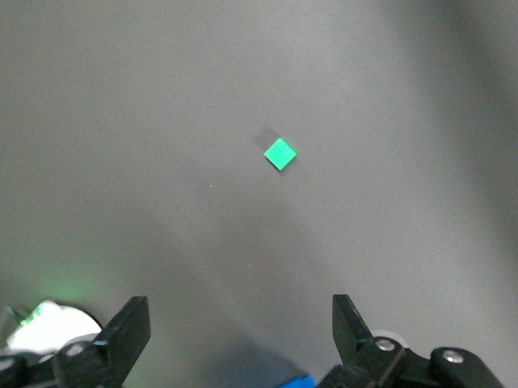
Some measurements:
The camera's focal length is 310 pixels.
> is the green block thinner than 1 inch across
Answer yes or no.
no
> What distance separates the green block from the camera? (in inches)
19.8 inches
